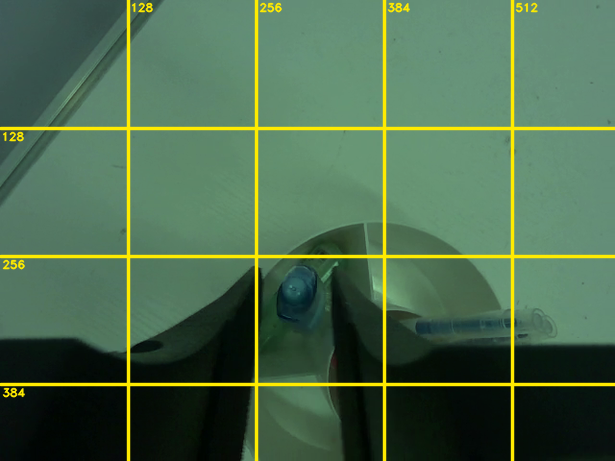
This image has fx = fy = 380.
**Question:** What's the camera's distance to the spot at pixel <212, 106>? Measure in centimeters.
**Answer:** 29.0 cm

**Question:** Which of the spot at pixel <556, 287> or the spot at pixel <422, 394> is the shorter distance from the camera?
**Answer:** The spot at pixel <422, 394>

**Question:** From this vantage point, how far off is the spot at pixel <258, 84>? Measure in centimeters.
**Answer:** 29.6 cm

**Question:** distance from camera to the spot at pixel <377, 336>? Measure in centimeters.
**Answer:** 8.1 cm

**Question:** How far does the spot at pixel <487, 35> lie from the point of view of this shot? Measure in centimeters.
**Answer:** 32.4 cm

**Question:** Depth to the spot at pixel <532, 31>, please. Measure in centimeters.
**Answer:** 33.0 cm

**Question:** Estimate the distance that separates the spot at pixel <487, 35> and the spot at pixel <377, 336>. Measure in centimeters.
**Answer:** 34.2 cm

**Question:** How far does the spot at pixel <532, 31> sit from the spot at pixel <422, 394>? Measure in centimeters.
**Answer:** 39.3 cm

